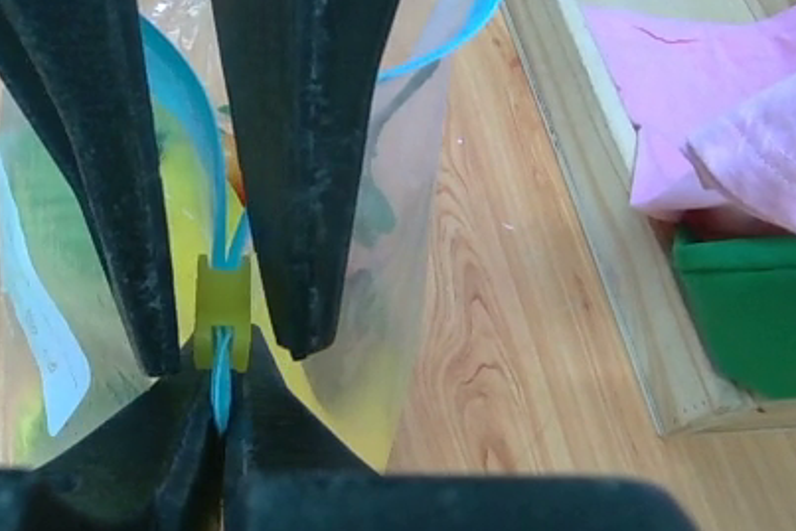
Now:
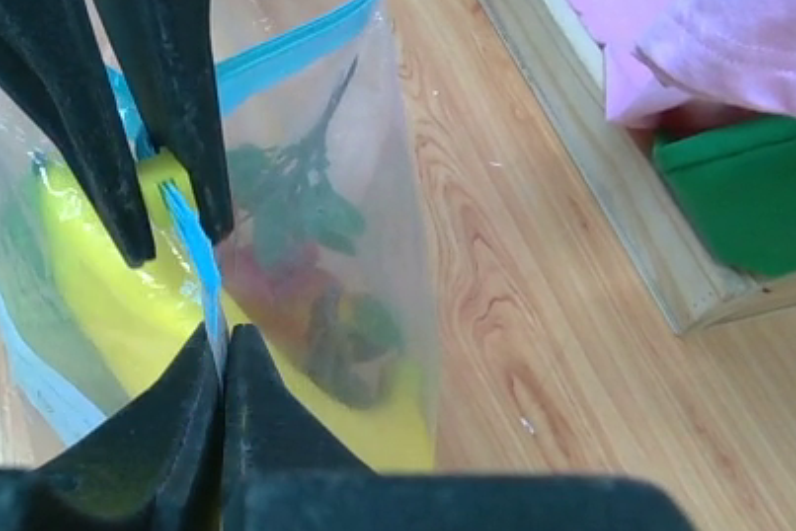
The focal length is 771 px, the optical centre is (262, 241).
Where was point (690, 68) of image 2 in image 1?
[743, 179]
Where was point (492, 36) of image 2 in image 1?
[526, 94]
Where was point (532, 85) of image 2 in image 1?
[557, 152]
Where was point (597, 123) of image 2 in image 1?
[619, 205]
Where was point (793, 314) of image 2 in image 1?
[778, 436]
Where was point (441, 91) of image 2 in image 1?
[465, 141]
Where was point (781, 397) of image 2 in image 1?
[753, 519]
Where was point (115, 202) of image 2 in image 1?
moved
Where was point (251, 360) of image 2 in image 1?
on the gripper
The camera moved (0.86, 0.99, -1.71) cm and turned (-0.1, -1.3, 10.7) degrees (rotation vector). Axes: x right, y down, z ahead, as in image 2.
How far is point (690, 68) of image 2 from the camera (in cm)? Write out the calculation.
In image 1: (743, 179)
Lens distortion: small
Without the rotation = (743, 179) rotated by (0.1, 1.3, -10.7) degrees = (747, 86)
Shift in x = 747 − 690 = 57 px
Pixels from centre = 747 − 262 = 485 px
Depth = (focal length × move right − pixels from centre × move ahead) / shift = (771 × 0.86 − 485 × (-1.71)) / 57 = (663.06 − (-829.35)) / 57 = 1492.41 / 57 = 26.2 cm
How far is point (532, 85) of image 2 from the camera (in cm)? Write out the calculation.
In image 1: (557, 152)
Lens distortion: small
Without the rotation = (557, 152) rotated by (0.1, 1.3, -10.7) degrees = (555, 95)
Shift in x = 555 − 532 = 23 px
Pixels from centre = 555 − 262 = 293 px
Depth = (focal length × move right − pixels from centre × move ahead) / shift = (771 × 0.86 − 293 × (-1.71)) / 23 = (663.06 − (-501.03)) / 23 = 1164.09 / 23 = 50.6 cm
